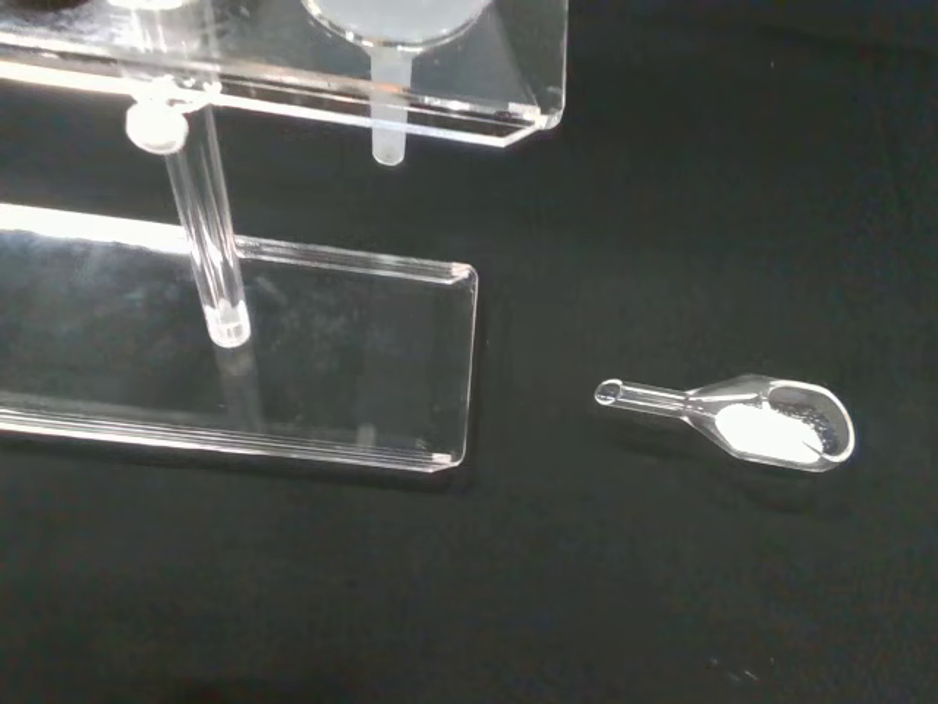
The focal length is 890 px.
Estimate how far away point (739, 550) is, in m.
0.35
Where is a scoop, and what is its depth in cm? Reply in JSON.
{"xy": [764, 418], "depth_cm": 36.5}
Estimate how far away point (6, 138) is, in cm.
40.1
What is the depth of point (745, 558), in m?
0.35
